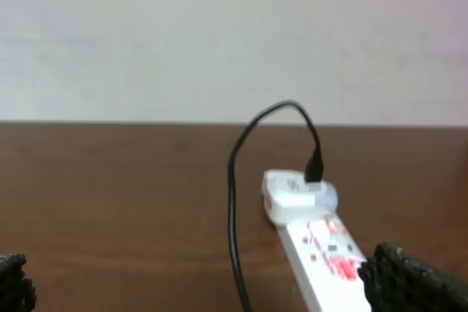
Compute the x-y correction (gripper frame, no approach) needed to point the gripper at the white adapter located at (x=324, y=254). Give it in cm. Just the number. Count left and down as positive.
(-12.5, 13.8)
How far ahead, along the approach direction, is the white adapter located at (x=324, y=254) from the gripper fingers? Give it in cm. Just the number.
17.6
